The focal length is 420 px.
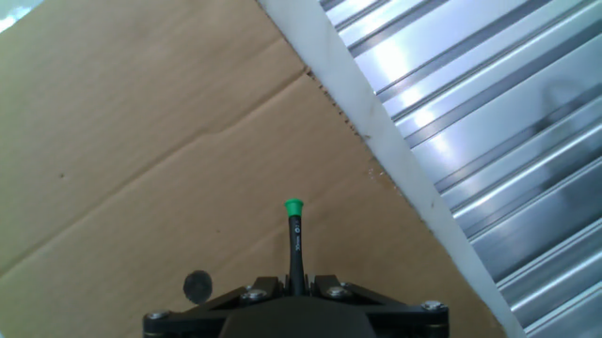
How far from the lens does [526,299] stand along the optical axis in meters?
0.310

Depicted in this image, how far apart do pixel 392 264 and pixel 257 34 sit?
190 mm

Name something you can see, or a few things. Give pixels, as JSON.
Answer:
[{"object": "thin green-tipped stick", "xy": [293, 238]}]

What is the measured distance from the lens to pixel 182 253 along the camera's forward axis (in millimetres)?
300

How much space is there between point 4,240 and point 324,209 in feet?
0.744

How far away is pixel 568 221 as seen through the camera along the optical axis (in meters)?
0.312

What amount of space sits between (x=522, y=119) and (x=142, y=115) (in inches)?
10.83

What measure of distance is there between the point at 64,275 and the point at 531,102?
35.8cm

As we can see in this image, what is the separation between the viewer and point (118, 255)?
300 mm

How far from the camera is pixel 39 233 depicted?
0.299m

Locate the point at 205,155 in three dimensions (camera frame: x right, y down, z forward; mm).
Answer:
(-70, -7, 301)

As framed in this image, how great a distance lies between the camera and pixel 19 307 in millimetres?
299

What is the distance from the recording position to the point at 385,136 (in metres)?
0.309

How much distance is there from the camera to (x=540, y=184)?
313 mm

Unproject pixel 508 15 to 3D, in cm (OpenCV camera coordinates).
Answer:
(15.1, -11.1, 31.6)
